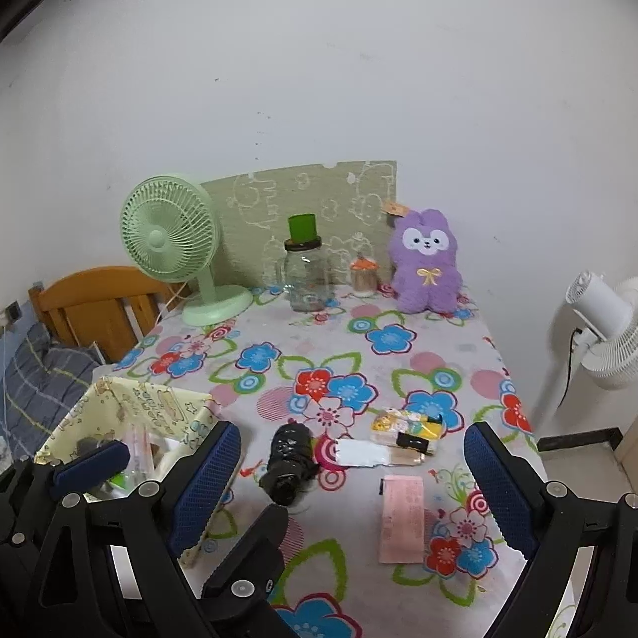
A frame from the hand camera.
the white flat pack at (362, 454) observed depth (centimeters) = 30.5
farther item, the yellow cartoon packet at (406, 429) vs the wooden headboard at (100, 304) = wooden headboard
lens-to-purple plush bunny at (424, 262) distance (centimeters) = 55.3
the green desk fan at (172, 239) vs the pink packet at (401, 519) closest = pink packet
